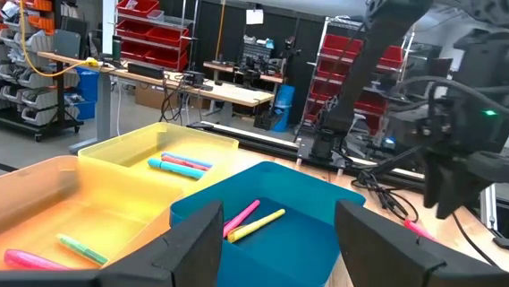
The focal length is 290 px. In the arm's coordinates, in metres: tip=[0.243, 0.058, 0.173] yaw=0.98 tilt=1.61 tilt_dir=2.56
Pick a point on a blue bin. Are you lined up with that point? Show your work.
Blue bin: pixel (253, 218)
Where the gripper would land if it went straight down: below the image
Gap right in the image: about 0.017 m
Gap up in the image: about 0.319 m
Image right, in the arm's axes = (cos(yaw), sin(yaw)) = (cos(0.98), sin(0.98)) = (0.557, 0.830)
Image up, in the arm's axes = (-sin(yaw), cos(yaw)) = (-0.830, 0.557)
Move = gap right * image right + gap up * image up = 0.017 * (0.557, 0.830) + 0.319 * (-0.830, 0.557) = (-0.255, 0.192) m
New position = tip + move = (0.243, 0.058) + (-0.255, 0.192) = (-0.012, 0.250) m
Length of the move = sqrt((-0.255)^2 + 0.192^2) = 0.319 m
Lined up (within 0.02 m)? 0.319 >= 0.02, so no
